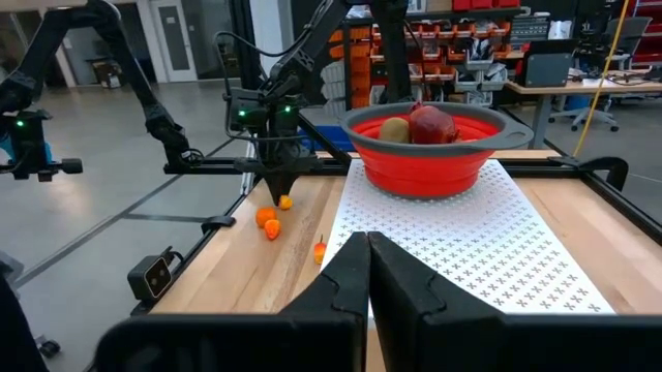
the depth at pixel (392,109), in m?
0.488m
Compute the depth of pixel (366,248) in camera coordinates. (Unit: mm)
89mm
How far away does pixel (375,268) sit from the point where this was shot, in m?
0.084m
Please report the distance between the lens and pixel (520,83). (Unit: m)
2.316m
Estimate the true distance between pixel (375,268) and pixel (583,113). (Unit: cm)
533.7cm
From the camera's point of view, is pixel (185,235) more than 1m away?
yes
